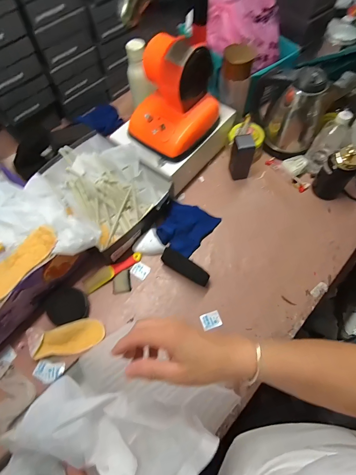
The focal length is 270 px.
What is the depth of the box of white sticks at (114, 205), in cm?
73.6
